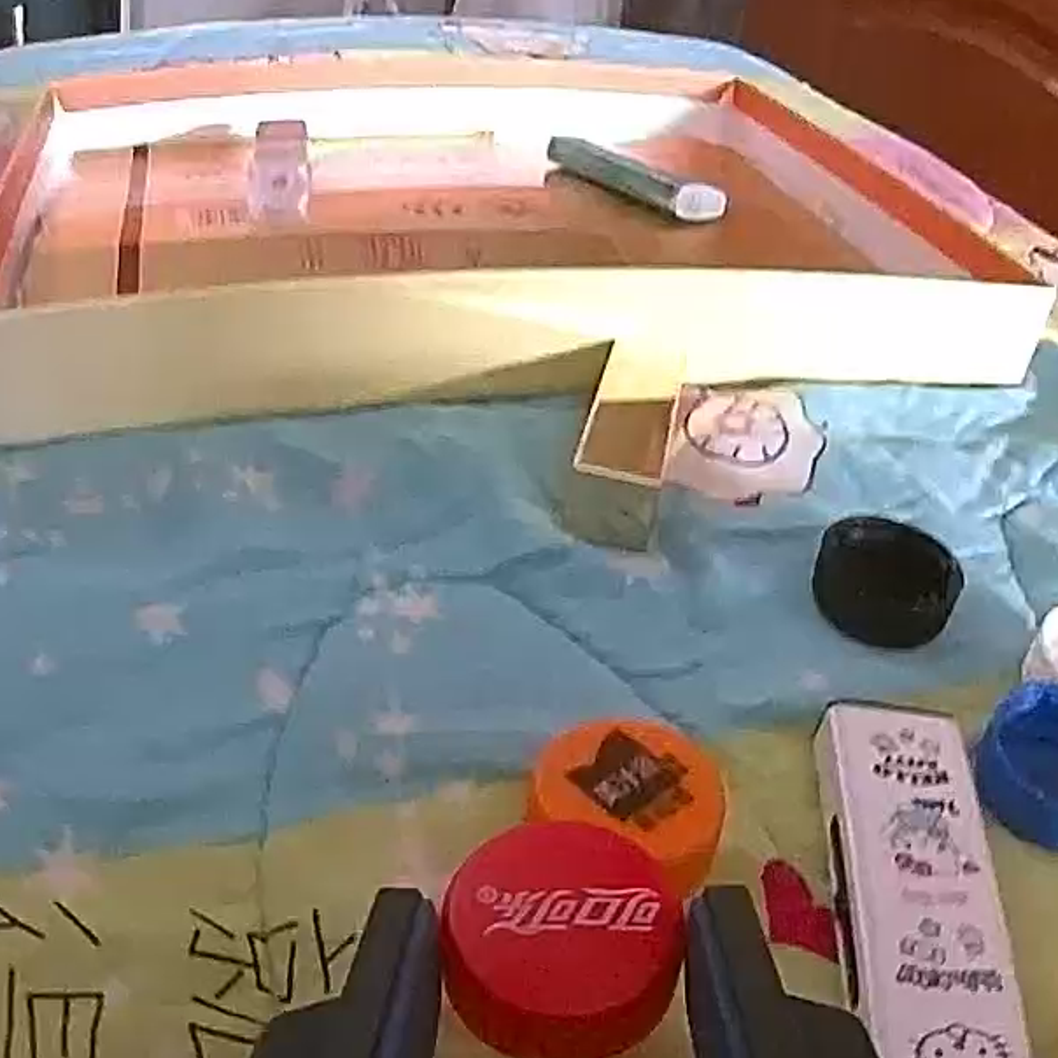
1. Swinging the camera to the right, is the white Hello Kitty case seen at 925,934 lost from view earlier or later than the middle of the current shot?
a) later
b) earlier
a)
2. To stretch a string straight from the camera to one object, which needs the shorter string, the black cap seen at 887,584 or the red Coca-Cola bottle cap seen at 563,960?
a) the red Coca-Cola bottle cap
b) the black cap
a)
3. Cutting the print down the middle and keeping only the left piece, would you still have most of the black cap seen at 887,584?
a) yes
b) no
b)
